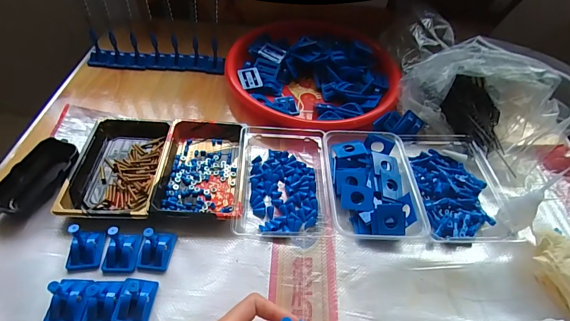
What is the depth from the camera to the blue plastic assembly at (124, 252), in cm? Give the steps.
Edges: (117, 226), (109, 273)
True size parallel to the image plane ≈ 5.1 cm
Apparent size = sqrt((117 - 109)^2 + (273 - 226)^2) = 48 px
Focal length ≈ 330 px
Depth = focal length * true size / apparent size = 330 * 5.1 / 48 = 35.1 cm
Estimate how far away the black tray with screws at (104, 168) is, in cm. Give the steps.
Edges: (52, 212), (170, 123)
True size parallel to the image plane ≈ 19.8 cm
Apparent size = sqrt((170 - 52)^2 + (212 - 123)^2) = 148 px
Depth = focal length * true size / apparent size = 330 * 19.8 / 148 = 44.1 cm
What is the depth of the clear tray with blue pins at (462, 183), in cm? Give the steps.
Edges: (402, 136), (523, 239)
True size parallel to the image plane ≈ 21.9 cm
Apparent size = sqrt((523 - 402)^2 + (239 - 136)^2) = 159 px
Depth = focal length * true size / apparent size = 330 * 21.9 / 159 = 45.5 cm
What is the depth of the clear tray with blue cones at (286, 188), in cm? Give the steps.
Edges: (280, 128), (280, 237)
True size parallel to the image plane ≈ 14.6 cm
Apparent size = 237 - 128 = 109 px
Depth = focal length * true size / apparent size = 330 * 14.6 / 109 = 44.2 cm
